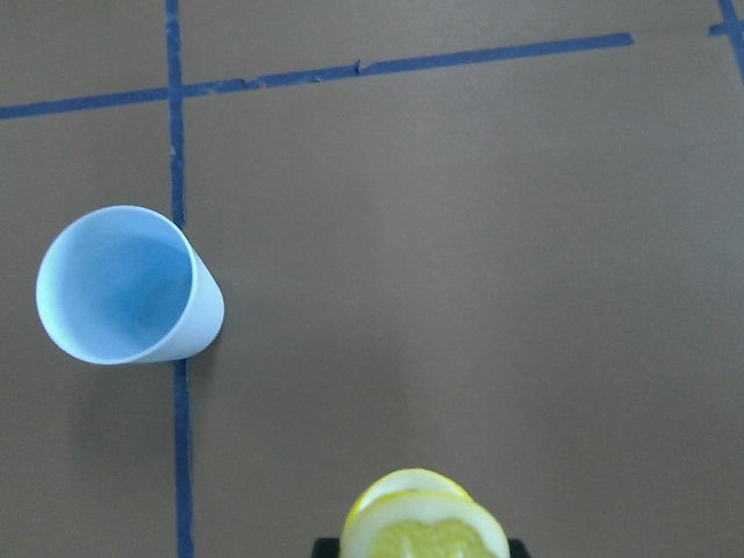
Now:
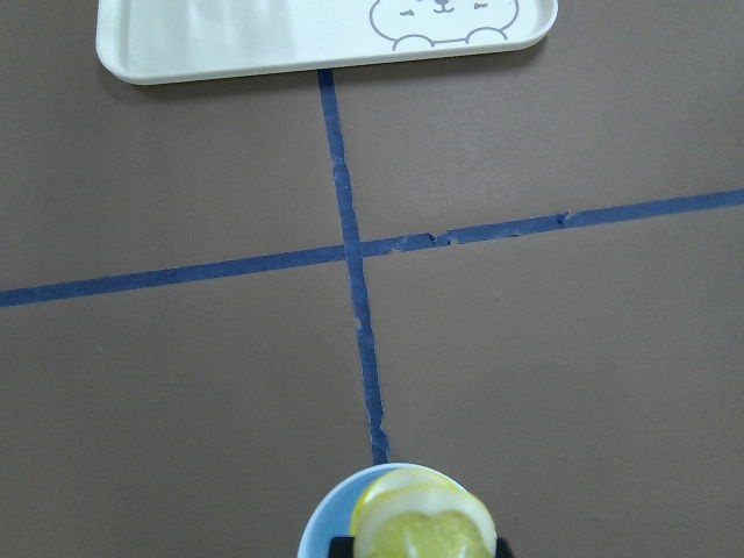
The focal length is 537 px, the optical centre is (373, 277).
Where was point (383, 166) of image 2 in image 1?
[209, 23]
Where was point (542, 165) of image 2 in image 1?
[347, 23]
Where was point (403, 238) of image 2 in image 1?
[220, 82]
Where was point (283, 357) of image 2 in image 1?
[107, 176]
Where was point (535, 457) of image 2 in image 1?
[307, 257]
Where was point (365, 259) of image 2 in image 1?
[185, 99]
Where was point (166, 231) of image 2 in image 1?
[20, 75]
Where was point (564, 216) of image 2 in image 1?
[360, 65]
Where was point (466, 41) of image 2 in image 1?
out of view
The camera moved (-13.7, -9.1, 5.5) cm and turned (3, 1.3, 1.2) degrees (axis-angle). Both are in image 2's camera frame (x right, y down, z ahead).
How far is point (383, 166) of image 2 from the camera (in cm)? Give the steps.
Same point in image 1: (209, 23)
Lens distortion: small
Without the rotation = (209, 23) rotated by (-3, -1.3, -1.2) degrees = (195, 58)
Shift in x = 195 − 383 = -188 px
Pixels from centre = 195 − 373 = -178 px
Depth = (focal length × move right − pixels from centre × move ahead) ÷ shift = (537 × (-13.7) − (-178) × 5.5) ÷ (-188) = (-7356.9 − (-979)) ÷ (-188) = -6377.9 ÷ (-188) = 33.9 cm
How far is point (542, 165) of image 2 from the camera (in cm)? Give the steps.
Same point in image 1: (347, 23)
Lens distortion: small
Without the rotation = (347, 23) rotated by (-3, -1.3, -1.2) degrees = (331, 57)
Shift in x = 331 − 542 = -211 px
Pixels from centre = 331 − 373 = -42 px
Depth = (focal length × move right − pixels from centre × move ahead) ÷ shift = (537 × (-13.7) − (-42) × 5.5) ÷ (-211) = (-7356.9 − (-231)) ÷ (-211) = -7125.9 ÷ (-211) = 33.8 cm
